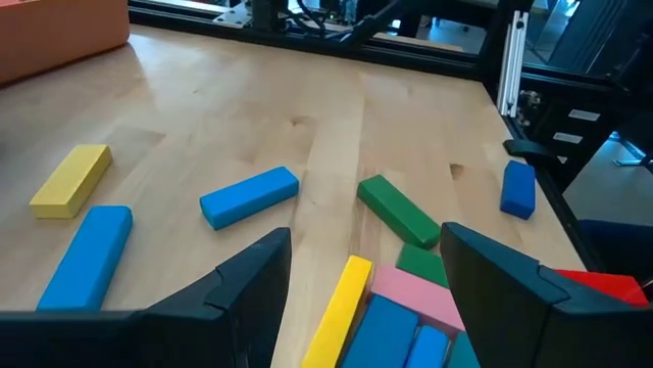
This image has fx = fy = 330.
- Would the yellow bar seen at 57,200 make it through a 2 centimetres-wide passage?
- no
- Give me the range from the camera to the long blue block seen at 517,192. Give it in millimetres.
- 293 millimetres
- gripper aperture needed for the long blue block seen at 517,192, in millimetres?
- 27 millimetres
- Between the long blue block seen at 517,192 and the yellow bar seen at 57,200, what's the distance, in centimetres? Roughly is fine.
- 36 centimetres
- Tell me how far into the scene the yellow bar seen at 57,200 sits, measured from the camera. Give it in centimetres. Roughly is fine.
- 22 centimetres
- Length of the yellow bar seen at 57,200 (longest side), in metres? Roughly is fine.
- 0.07 metres
